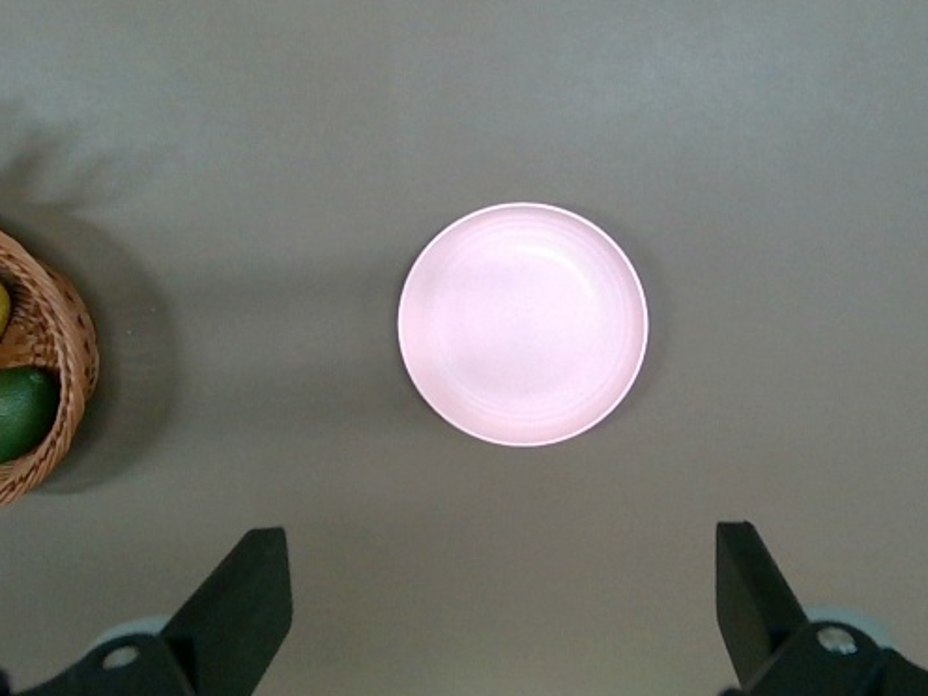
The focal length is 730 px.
Edge to edge, the pink plate at <522, 324> spans twenty centimetres.
The pink plate at <522, 324> is at a depth of fifty-eight centimetres.
